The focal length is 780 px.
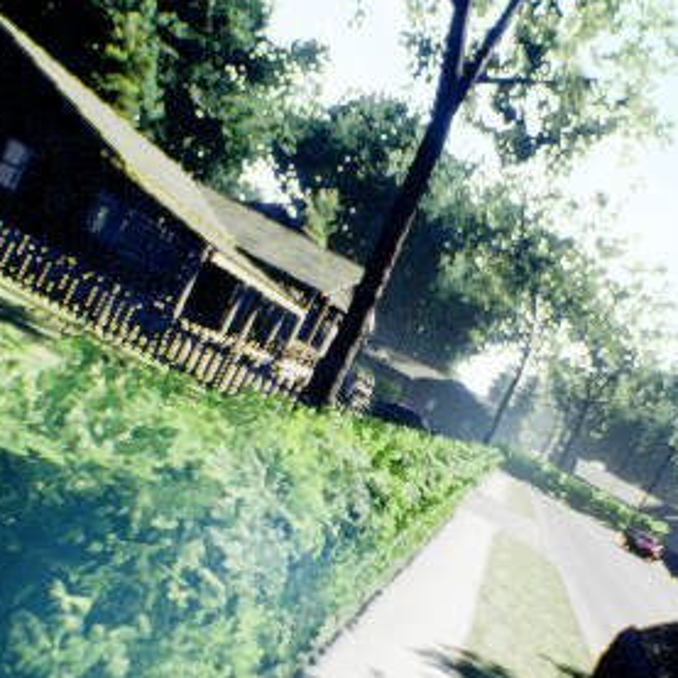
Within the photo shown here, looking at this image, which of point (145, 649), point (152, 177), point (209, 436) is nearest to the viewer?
point (145, 649)

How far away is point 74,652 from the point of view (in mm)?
1985

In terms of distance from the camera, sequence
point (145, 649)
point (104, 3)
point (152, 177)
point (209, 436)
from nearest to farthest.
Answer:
point (145, 649) → point (209, 436) → point (152, 177) → point (104, 3)

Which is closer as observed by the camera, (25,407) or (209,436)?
(25,407)

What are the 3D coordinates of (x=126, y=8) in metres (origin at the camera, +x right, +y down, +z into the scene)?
(-14.39, -22.06, 61.99)

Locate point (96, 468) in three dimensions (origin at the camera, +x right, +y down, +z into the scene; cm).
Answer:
(-62, 35, 207)

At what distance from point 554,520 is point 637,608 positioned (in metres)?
22.5

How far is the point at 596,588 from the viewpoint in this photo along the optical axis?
805 inches

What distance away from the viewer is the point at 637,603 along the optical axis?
22102 millimetres

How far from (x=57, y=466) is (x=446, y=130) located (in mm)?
18488

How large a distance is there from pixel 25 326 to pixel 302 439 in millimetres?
13522

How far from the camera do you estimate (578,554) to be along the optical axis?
28.5 m

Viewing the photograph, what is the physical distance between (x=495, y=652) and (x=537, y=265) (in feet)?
180

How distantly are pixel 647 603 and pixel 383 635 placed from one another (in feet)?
65.0

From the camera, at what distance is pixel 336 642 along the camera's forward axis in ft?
21.2

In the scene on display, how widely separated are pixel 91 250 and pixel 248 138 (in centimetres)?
4182

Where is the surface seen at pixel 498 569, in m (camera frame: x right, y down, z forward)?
(3.17, 4.61, 14.74)

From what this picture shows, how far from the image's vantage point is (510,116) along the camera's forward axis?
2250cm

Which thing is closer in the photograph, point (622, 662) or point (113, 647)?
point (113, 647)

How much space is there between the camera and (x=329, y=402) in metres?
18.9

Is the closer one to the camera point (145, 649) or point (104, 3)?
point (145, 649)

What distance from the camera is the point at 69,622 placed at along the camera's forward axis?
202 centimetres
